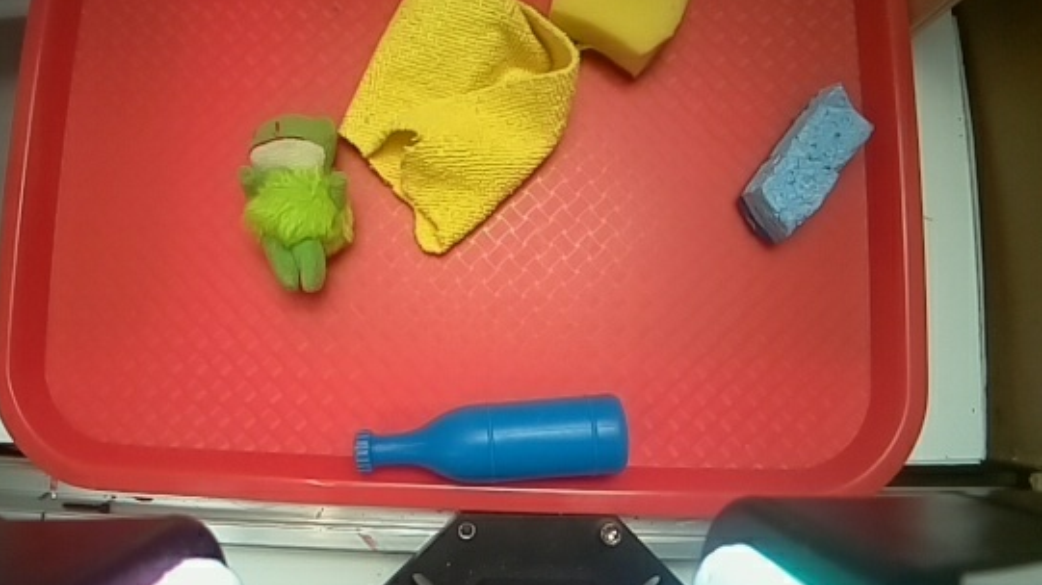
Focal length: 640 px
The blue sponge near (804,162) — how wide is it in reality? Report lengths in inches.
1.2
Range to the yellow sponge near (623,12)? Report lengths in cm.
27.1
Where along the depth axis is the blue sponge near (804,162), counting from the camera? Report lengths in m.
0.264
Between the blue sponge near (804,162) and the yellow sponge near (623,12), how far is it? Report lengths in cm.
10.1
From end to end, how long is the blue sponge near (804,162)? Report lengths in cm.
7.0
